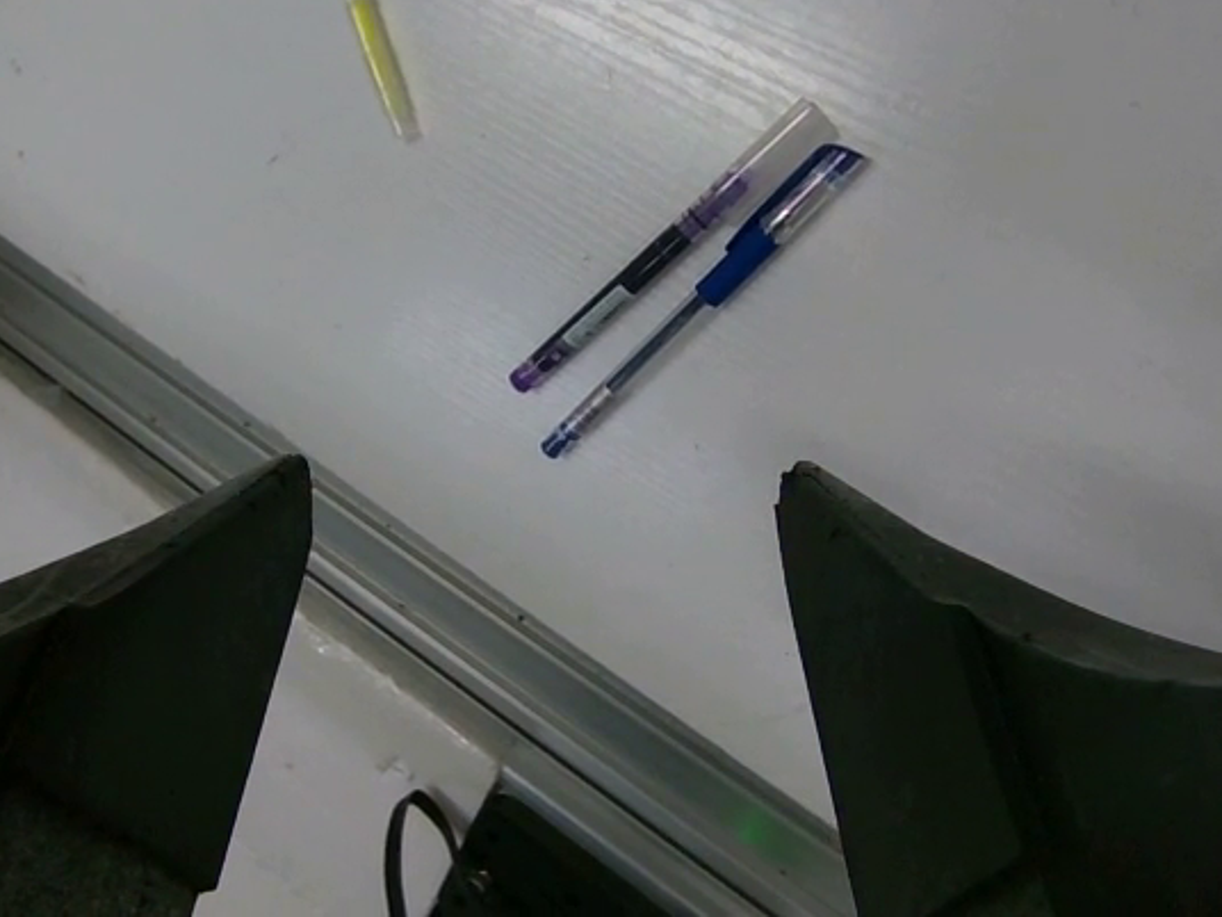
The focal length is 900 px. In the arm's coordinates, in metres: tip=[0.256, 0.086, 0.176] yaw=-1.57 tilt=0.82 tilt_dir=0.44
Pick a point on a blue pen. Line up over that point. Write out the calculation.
Blue pen: at (826, 174)
Where the gripper would land: (766, 354)
Offset right in the picture ~ 0.018 m
Offset up in the picture ~ 0.058 m
Picture right, in the arm's axes = (cos(yaw), sin(yaw)) = (cos(-1.57), sin(-1.57)) = (0.001, -1.000)
Picture up, in the arm's axes = (-sin(yaw), cos(yaw)) = (1.000, 0.001)
Move = offset right * picture right + offset up * picture up = 0.018 * (0.001, -1.000) + 0.058 * (1.000, 0.001) = (0.058, -0.018) m
New position = tip + move = (0.256, 0.086) + (0.058, -0.018) = (0.314, 0.068) m
Distance to move = sqrt(0.058**2 + (-0.018)**2) = 0.061 m
Already lined up (within 0.02 m)? 0.061 >= 0.02, so no
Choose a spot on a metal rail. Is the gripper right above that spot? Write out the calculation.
Metal rail: at (680, 815)
Where the gripper would land: (766, 354)
Offset right in the picture ~ -0.029 m
Offset up in the picture ~ -0.180 m
Picture right, in the arm's axes = (cos(yaw), sin(yaw)) = (cos(-1.57), sin(-1.57)) = (0.001, -1.000)
Picture up, in the arm's axes = (-sin(yaw), cos(yaw)) = (1.000, 0.001)
Move = offset right * picture right + offset up * picture up = -0.029 * (0.001, -1.000) + (-0.180) * (1.000, 0.001) = (-0.180, 0.029) m
New position = tip + move = (0.256, 0.086) + (-0.180, 0.029) = (0.076, 0.115) m
Distance to move = sqrt((-0.180)**2 + 0.029**2) = 0.182 m
Lined up (within 0.02 m)? 0.182 >= 0.02, so no
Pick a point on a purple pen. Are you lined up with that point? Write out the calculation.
Purple pen: at (801, 128)
Where the gripper would land: (766, 354)
Offset right in the picture ~ 0.010 m
Offset up in the picture ~ 0.072 m
Picture right, in the arm's axes = (cos(yaw), sin(yaw)) = (cos(-1.57), sin(-1.57)) = (0.001, -1.000)
Picture up, in the arm's axes = (-sin(yaw), cos(yaw)) = (1.000, 0.001)
Move = offset right * picture right + offset up * picture up = 0.010 * (0.001, -1.000) + 0.072 * (1.000, 0.001) = (0.072, -0.010) m
New position = tip + move = (0.256, 0.086) + (0.072, -0.010) = (0.328, 0.076) m
Distance to move = sqrt(0.072**2 + (-0.010)**2) = 0.073 m
Lined up (within 0.02 m)? 0.073 >= 0.02, so no
